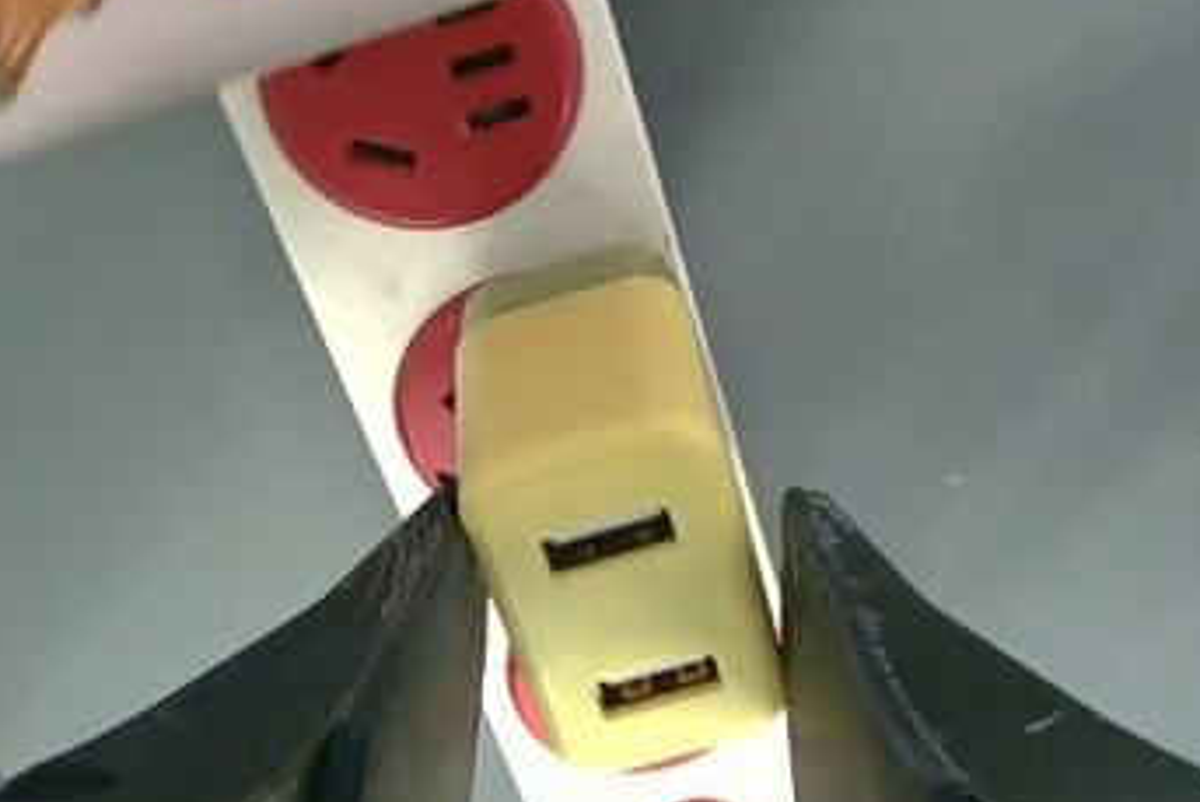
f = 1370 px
Q: Looking at a see-through print of this image from the printed side, is the white power strip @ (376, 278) to the left or right of the yellow plug?
Options: left | right
A: left
Q: If y grows downward from the top of the photo, does the yellow plug have a bigger y than the white power strip?
Options: no | yes
A: yes
Q: If you trim the photo inward from its left edge, which gets cut off first, the white power strip or the yellow plug?
Options: the white power strip | the yellow plug
A: the white power strip
